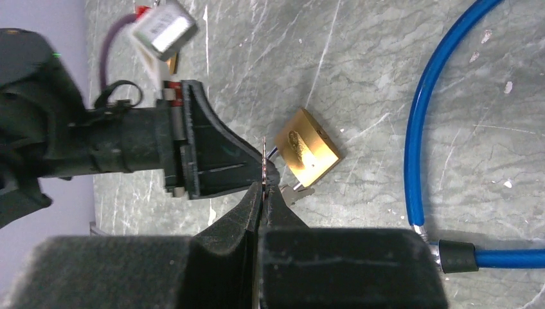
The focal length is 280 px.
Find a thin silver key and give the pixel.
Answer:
[264,158]

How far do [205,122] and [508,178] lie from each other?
0.759 ft

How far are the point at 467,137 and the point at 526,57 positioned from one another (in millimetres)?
62

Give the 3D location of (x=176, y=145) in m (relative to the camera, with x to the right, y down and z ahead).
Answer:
(-0.083, -0.006, 0.230)

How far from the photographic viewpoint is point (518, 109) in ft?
0.624

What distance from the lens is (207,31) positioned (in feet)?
1.304

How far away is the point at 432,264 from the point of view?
0.033 meters

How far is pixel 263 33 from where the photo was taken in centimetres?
33.1

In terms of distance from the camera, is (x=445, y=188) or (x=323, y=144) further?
(x=323, y=144)

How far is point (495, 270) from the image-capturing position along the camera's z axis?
0.666 ft

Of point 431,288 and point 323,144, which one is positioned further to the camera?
point 323,144

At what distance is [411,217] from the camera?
0.223m

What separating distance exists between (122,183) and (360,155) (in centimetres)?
55.7

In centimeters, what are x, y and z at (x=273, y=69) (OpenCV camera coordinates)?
(-0.5, -9.8, 32.5)

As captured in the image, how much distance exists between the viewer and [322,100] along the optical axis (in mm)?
287

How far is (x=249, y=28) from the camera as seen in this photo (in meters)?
0.345

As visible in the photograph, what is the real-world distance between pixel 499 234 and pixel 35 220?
88.9cm

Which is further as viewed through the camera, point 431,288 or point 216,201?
point 216,201
